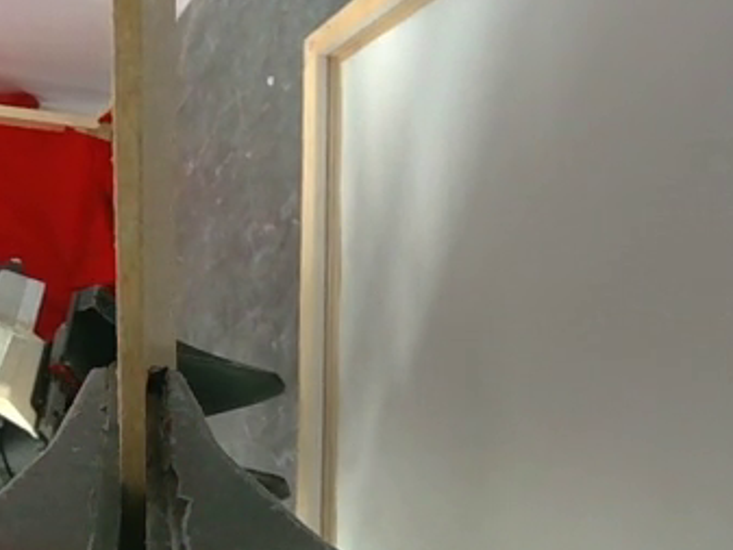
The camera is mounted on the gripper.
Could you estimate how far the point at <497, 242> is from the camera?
The depth is 41.4 cm.

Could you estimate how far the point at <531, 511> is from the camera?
The depth is 38.2 cm.

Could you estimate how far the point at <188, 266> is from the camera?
The depth is 75.0 cm.

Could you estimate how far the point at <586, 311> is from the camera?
The depth is 36.7 cm.

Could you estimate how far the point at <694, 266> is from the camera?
The depth is 32.9 cm.

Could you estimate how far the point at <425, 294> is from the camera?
The depth is 45.7 cm.

